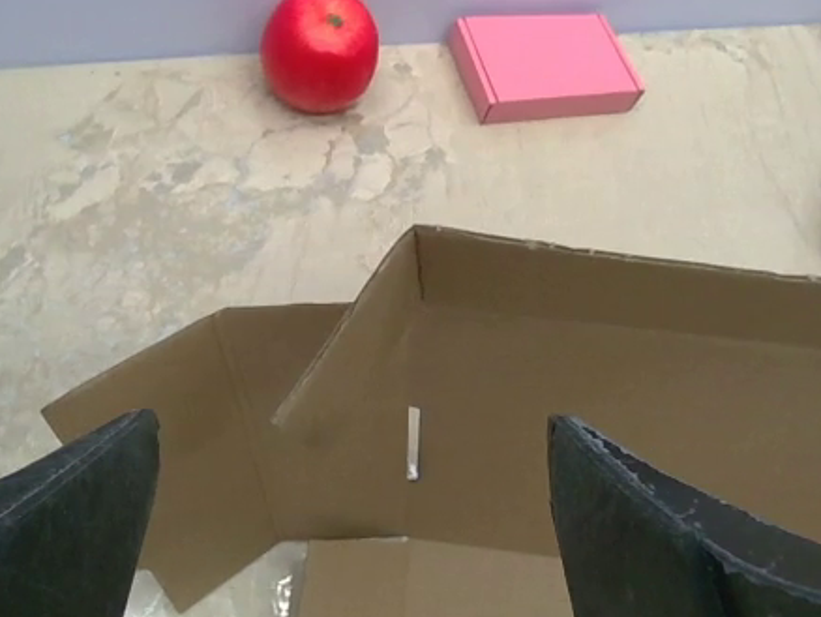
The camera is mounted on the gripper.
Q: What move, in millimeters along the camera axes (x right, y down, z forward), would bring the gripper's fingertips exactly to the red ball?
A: [-33, -194, 298]
